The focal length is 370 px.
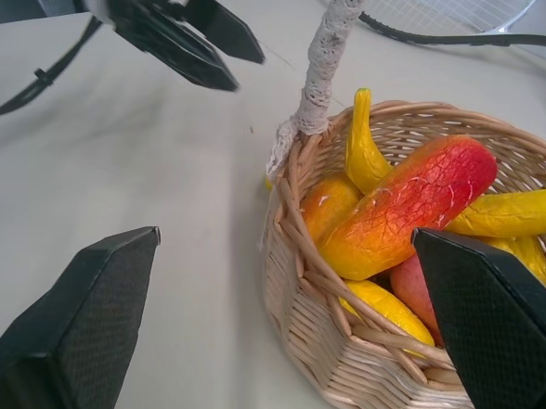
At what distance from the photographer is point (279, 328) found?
0.769 ft

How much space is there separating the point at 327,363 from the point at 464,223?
0.400ft

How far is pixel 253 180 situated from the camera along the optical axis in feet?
1.099

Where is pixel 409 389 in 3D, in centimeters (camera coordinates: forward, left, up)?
(16.2, -6.0, -8.1)

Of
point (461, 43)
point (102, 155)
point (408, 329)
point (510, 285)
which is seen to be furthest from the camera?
point (461, 43)

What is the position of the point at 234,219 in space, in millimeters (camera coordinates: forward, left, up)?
(301, 32, -12)

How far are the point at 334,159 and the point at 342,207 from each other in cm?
3.5

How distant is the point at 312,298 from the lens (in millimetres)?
172

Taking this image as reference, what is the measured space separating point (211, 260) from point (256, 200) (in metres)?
0.071

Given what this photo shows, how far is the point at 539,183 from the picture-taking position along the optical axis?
0.829 feet

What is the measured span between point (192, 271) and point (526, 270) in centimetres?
22.5

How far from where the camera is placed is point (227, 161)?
349 mm

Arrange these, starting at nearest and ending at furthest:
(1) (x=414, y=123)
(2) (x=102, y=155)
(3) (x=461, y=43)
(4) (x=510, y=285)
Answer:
(4) (x=510, y=285), (1) (x=414, y=123), (2) (x=102, y=155), (3) (x=461, y=43)

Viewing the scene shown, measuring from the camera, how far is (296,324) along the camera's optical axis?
204 mm

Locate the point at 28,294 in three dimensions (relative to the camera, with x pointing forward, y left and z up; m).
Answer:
(0.243, 0.167, -0.062)

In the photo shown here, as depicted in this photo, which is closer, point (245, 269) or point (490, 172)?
point (490, 172)

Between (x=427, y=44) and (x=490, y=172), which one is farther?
(x=427, y=44)

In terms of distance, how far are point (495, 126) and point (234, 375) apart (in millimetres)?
235

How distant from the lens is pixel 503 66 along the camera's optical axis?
542 mm

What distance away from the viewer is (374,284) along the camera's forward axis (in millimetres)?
220

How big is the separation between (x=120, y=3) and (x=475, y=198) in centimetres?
23.8

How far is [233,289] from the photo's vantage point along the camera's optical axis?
258 mm
